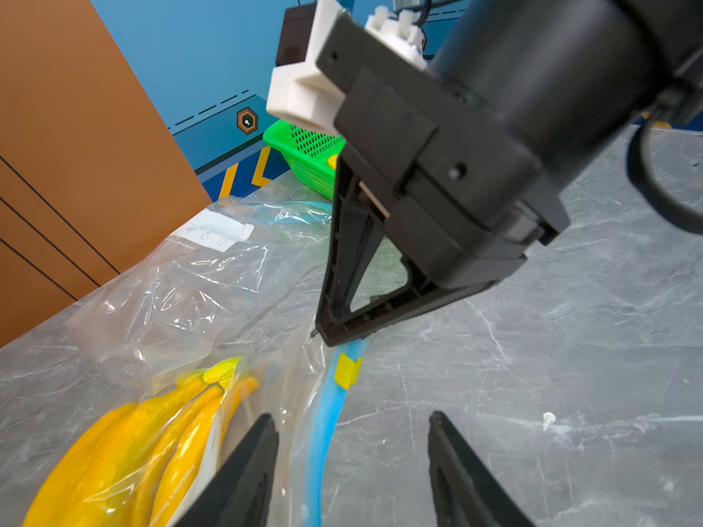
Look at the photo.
To shove the yellow banana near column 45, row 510 toward the middle of the image, which side of it do you press on, right or left? Return JSON.

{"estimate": "left"}

From the camera's perspective, if the gripper moves sideways to knock the yellow banana aside, is the gripper side farthest from the yellow banana its left or right? Return JSON.

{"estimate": "right"}

